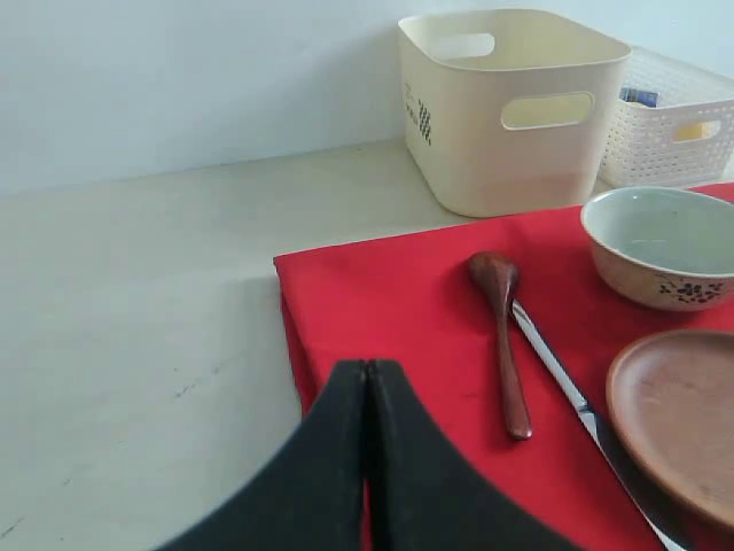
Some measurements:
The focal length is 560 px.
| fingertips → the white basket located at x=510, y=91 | 38.4 cm |
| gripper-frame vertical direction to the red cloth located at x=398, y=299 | Down |
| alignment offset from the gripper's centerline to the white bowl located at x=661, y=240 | Right 23.6 cm, then down 8.2 cm |
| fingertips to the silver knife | 24.2 cm |
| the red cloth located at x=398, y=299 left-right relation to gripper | Right |
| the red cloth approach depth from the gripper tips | 28.6 cm |
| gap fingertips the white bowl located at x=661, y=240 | 41.5 cm |
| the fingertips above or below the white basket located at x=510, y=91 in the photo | Below |
